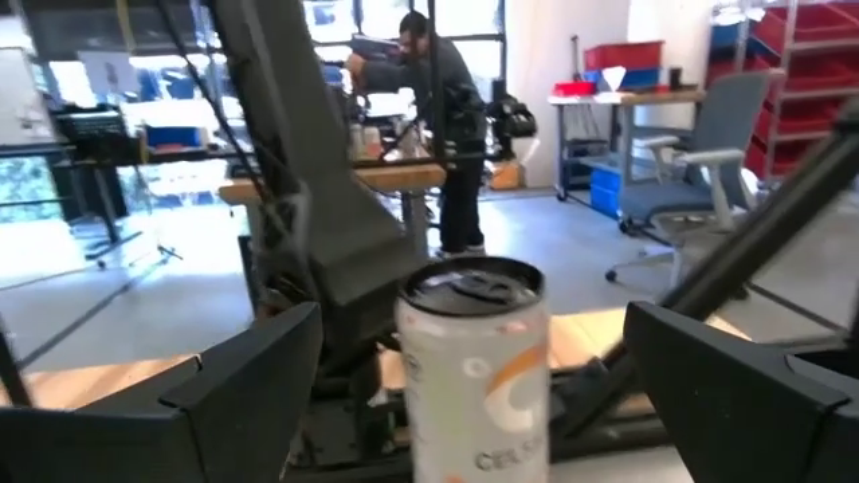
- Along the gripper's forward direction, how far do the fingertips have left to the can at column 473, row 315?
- ~3.2 centimeters
